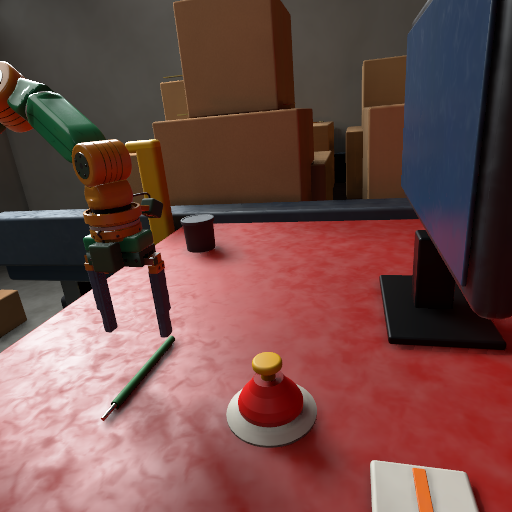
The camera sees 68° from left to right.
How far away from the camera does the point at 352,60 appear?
2.789 m

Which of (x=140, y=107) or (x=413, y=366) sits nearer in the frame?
(x=413, y=366)

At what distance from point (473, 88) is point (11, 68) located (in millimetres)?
552

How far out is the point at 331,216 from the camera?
1341 mm

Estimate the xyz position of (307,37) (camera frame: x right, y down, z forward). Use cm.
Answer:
(37.9, -160.7, 280.4)

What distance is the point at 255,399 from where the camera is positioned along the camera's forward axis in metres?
0.442

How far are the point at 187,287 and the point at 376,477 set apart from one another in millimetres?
574

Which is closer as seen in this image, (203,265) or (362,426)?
(362,426)

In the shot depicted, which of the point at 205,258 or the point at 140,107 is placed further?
the point at 140,107

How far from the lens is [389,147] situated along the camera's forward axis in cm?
142.1

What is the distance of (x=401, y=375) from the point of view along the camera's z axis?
1.689 ft

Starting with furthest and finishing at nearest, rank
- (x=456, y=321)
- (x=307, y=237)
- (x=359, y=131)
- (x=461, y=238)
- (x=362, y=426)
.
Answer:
(x=359, y=131), (x=307, y=237), (x=456, y=321), (x=362, y=426), (x=461, y=238)

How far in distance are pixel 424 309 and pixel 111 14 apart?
348.1 cm

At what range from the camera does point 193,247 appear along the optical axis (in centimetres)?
106.8

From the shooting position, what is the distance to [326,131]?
7.694ft

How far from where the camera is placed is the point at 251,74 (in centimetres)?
153.6

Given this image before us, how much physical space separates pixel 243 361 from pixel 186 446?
0.164 metres

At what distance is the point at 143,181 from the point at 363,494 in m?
1.237

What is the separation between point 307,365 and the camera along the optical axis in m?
0.553

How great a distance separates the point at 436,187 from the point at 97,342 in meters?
0.588

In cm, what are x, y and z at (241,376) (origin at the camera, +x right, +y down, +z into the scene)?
(-2.1, 17.1, 54.3)

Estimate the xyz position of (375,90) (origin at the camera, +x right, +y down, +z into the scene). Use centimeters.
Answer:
(69.1, -95.7, 220.5)

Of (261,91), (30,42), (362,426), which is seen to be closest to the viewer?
(362,426)
